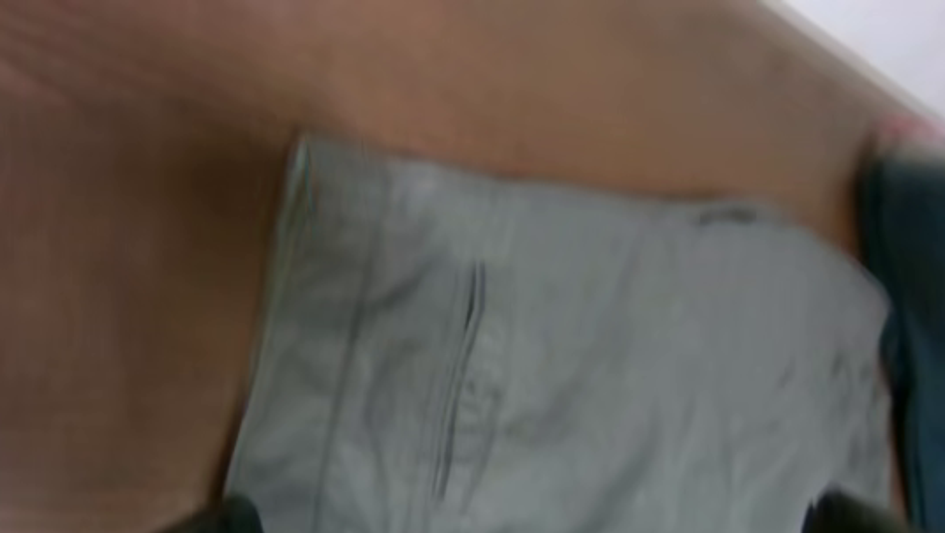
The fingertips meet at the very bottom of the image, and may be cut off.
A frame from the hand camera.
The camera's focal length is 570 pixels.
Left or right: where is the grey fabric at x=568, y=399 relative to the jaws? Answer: Right.
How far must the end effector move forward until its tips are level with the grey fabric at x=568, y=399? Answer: Approximately 8.8 inches.
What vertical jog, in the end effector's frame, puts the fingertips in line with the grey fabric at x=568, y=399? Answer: 5.0 inches down.
